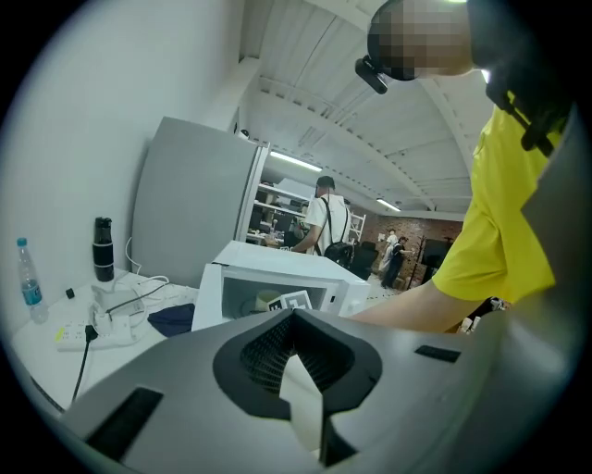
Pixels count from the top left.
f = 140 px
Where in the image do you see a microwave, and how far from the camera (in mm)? (277,282), 334 mm
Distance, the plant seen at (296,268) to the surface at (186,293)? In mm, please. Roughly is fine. can't see any plant
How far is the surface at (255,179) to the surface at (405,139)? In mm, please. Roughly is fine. 2501
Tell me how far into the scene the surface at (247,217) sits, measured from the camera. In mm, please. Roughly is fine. 648
